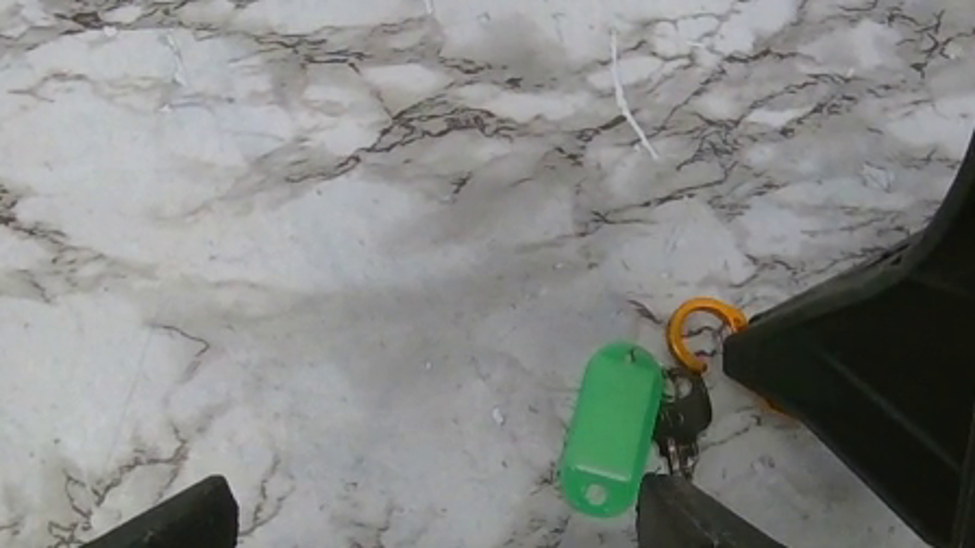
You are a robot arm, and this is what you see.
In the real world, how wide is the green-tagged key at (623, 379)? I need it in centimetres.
About 2.2 cm.
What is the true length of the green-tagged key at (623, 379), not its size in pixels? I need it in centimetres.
About 4.8 cm.
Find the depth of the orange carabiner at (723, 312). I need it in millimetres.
About 245 mm.
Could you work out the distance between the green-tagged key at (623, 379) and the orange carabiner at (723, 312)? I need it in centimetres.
About 3.9 cm.
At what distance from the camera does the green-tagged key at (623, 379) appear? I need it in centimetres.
About 23.2 cm.
